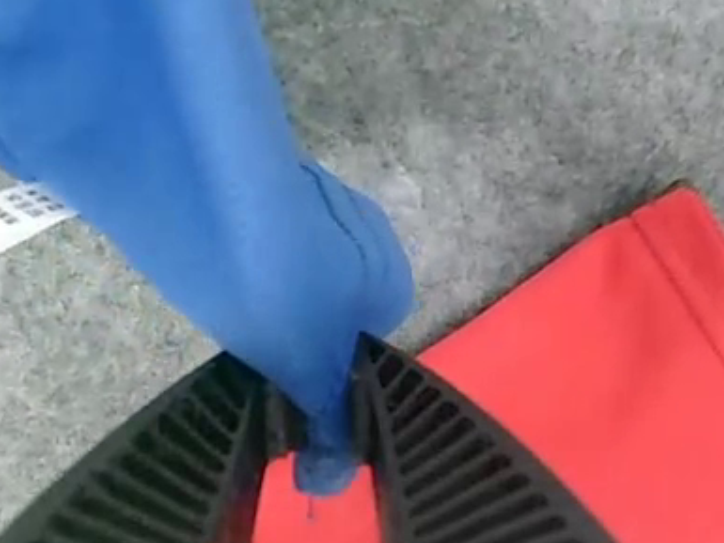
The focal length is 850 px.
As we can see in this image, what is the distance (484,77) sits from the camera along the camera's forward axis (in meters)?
0.253

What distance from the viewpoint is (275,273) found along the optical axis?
0.128m

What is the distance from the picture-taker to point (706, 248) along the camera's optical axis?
24.1 cm

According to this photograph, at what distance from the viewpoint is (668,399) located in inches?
9.78

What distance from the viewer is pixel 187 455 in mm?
100

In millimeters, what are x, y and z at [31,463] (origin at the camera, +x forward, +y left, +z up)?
(261, 98, -57)

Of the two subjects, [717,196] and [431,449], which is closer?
[431,449]

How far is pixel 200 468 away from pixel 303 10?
17.1 centimetres

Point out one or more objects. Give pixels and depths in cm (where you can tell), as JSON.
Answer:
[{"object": "blue shirt", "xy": [87, 4]}, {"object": "red shirt", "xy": [612, 397], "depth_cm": 25.0}, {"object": "white label", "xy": [6, 213]}]

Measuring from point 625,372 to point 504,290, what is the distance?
0.146ft

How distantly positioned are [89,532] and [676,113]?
23.0 cm

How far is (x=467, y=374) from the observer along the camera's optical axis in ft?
0.818

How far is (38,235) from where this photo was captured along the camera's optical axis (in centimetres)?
24.5

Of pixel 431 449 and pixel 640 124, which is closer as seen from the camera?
pixel 431 449

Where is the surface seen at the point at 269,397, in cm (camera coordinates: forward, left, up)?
(12.6, 1.3, -1.8)

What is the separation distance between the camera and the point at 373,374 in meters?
0.124

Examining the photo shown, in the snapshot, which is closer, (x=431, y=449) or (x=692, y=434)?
(x=431, y=449)

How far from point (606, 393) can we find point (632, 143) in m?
0.079
